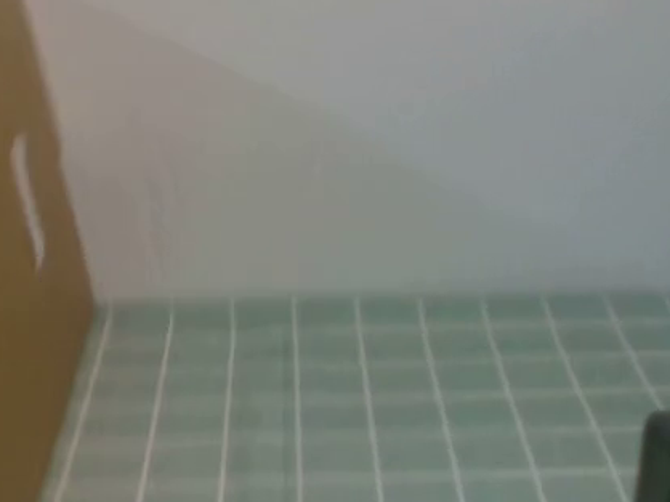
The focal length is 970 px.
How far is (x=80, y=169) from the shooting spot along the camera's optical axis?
26.40 inches

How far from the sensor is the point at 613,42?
631 millimetres

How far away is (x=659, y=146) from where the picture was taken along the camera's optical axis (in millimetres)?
671

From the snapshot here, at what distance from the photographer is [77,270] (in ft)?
2.224

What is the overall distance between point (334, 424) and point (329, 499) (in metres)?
0.067

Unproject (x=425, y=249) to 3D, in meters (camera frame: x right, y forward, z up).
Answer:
(0.067, 0.713, 0.001)

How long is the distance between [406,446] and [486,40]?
0.865 feet

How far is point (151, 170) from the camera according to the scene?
0.673 metres

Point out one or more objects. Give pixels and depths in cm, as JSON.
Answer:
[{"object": "wall", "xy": [478, 58], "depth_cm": 63.4}]

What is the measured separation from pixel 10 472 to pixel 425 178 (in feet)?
1.103

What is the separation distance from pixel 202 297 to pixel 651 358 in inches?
12.91

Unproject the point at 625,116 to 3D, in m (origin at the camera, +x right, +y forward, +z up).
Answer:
(0.196, 0.659, 0.090)

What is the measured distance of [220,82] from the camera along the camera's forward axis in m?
0.639

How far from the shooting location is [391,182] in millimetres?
682

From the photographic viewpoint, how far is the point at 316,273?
0.723m
